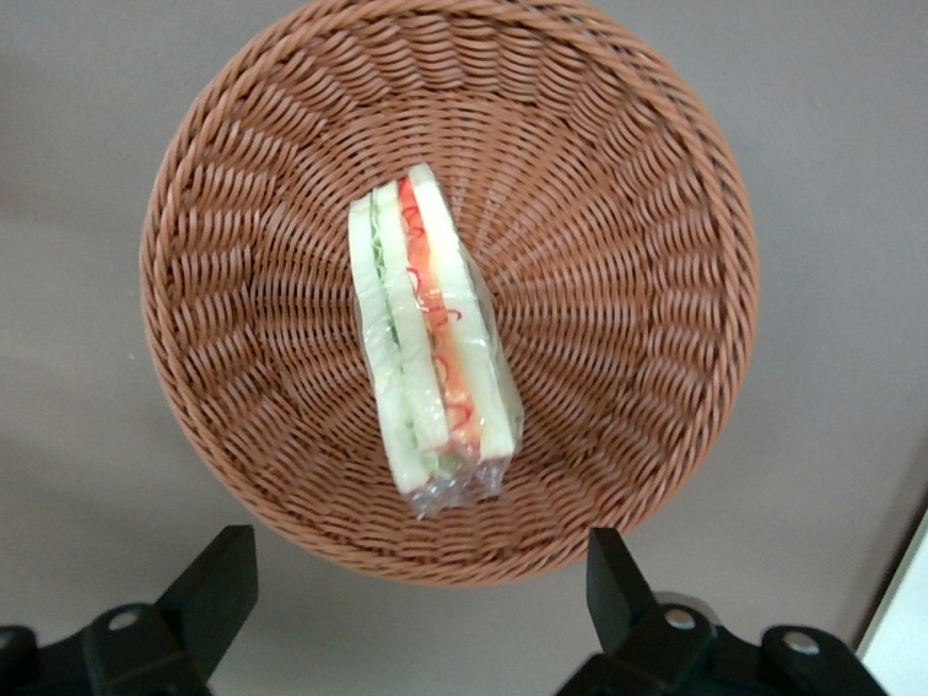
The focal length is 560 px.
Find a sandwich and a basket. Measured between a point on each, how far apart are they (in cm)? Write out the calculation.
Sandwich: pixel (427, 348), depth ~ 22.2 cm
Basket: pixel (638, 289), depth ~ 30.2 cm
Gap across the image ~ 11.3 cm
Depth gap = 30.2 - 22.2 = 8.0 cm
Straight-line distance = sqrt(gap across the image**2 + depth gap**2) = sqrt(11.3**2 + 8.0**2) = 13.8 cm
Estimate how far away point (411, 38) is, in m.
0.248
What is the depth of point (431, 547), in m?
0.310
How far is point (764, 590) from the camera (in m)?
0.362
